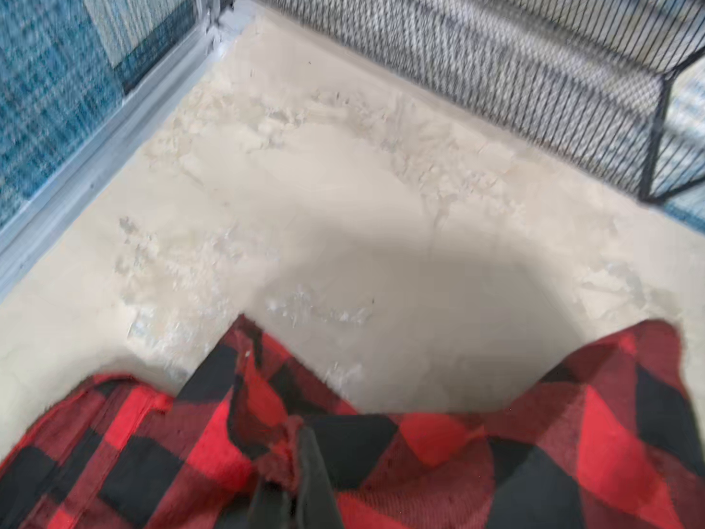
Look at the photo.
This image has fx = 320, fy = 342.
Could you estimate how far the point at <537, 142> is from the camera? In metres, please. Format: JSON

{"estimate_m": 0.359}

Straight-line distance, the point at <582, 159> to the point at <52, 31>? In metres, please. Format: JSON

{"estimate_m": 0.471}

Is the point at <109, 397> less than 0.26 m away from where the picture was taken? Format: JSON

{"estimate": true}

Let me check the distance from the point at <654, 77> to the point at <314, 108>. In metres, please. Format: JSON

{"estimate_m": 0.260}

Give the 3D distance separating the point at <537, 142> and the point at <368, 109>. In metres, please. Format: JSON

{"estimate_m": 0.171}

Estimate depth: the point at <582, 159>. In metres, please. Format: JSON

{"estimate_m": 0.346}

